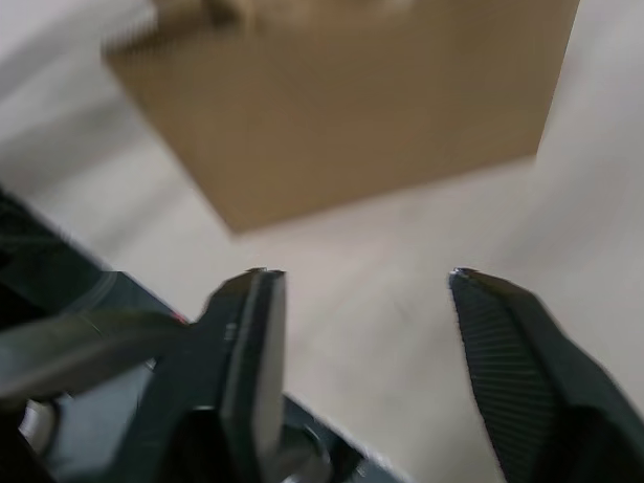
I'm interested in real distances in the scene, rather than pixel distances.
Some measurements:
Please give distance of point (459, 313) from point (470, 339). Roughly 0.009m.
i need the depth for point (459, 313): Looks like 0.099m.
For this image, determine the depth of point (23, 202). I'd say 0.324m.
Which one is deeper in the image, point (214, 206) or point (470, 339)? Point (214, 206) is further away.
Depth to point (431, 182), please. Close to 0.251m.
